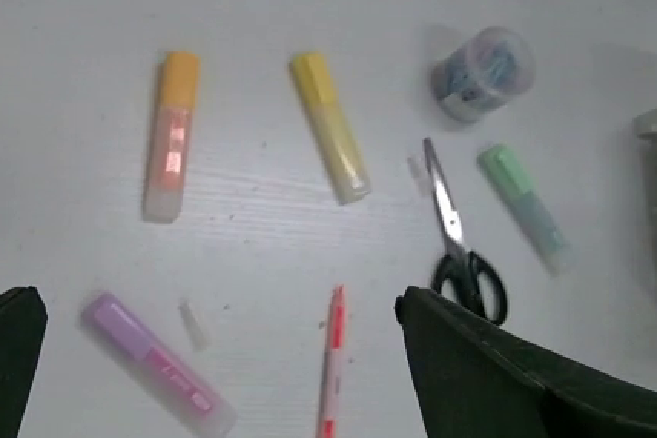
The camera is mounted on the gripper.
**If a cursor that belongs on the yellow highlighter at [313, 80] sat on the purple highlighter at [184, 391] instead, which way would it be off, left or right?**
Left

**Shifting my gaze from the scissors to the yellow highlighter at [313, 80] in this shot, do my eyes move left or right?**
Left

**If the gripper moved a little to the right in this view, would it get closer to the scissors?**
Yes

**Suppose the robot wants the green highlighter at [502, 168] to leave its view as fast as possible. Should it rotate the camera right or left?**
Left

**If a push sent the orange highlighter at [181, 71] sliding away from the green highlighter at [502, 168], which direction would it head from the camera's viewpoint, right or left?**
Left

